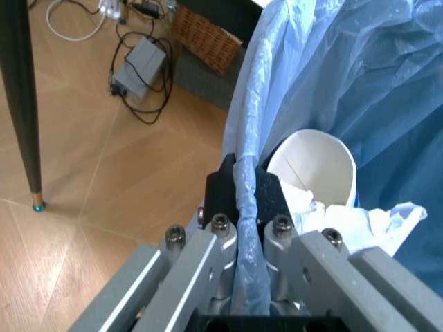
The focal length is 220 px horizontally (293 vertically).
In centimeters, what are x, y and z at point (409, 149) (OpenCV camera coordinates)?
(16.4, -1.2, 19.2)

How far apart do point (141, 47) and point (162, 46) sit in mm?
138

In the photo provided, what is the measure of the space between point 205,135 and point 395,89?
3.067ft

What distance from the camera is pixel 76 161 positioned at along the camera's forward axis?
825 mm

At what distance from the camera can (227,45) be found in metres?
1.004

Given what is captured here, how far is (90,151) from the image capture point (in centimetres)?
85.4

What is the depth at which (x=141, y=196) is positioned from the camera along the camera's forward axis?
0.878m

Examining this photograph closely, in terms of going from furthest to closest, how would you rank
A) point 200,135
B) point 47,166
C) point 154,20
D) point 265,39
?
1. point 154,20
2. point 200,135
3. point 47,166
4. point 265,39

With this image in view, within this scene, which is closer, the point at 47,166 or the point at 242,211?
the point at 242,211

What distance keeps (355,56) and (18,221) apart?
3.028 feet

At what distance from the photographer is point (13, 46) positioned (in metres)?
0.359

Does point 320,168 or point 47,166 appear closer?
point 320,168

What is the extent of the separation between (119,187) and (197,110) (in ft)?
1.539

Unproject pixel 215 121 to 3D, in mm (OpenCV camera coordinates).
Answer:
(-22, -175, 1146)

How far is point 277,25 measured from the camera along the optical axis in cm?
13.1

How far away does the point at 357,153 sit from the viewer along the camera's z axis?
21.8cm

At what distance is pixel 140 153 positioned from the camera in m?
0.934
